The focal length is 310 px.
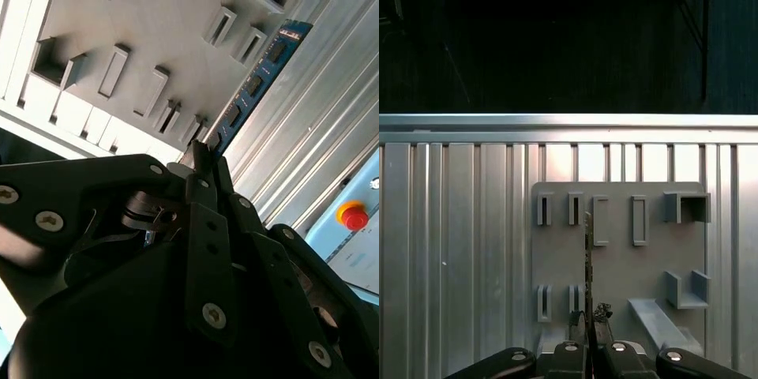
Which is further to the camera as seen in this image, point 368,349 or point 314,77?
point 314,77

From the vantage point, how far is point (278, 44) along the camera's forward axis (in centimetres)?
14.4

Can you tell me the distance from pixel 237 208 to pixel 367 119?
0.330 metres

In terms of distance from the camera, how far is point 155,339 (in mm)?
63

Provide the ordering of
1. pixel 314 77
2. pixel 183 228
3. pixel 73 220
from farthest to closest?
1. pixel 314 77
2. pixel 183 228
3. pixel 73 220

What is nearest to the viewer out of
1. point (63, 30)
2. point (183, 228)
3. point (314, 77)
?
point (183, 228)

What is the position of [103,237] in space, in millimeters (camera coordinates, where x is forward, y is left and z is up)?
(102, 28, -16)

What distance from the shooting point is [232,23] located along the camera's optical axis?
0.297m

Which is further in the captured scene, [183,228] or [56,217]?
[183,228]

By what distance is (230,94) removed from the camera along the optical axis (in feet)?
1.164

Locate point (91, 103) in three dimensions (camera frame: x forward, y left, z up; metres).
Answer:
(0.357, 0.114, 0.100)

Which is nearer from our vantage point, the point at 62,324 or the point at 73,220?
the point at 62,324

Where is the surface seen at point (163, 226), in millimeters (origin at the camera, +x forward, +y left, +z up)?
(115, 9, -13)

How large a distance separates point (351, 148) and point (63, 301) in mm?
413

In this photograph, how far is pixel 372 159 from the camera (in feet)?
1.216

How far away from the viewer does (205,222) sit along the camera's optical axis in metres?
0.099

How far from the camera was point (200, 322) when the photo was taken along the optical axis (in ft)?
0.215

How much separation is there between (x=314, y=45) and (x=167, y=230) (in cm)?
31.1

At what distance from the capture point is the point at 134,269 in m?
0.076

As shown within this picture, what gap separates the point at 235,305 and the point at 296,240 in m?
0.059

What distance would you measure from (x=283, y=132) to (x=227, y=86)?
9.1 cm

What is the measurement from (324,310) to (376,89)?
342mm

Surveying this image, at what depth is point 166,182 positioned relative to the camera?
11.6cm
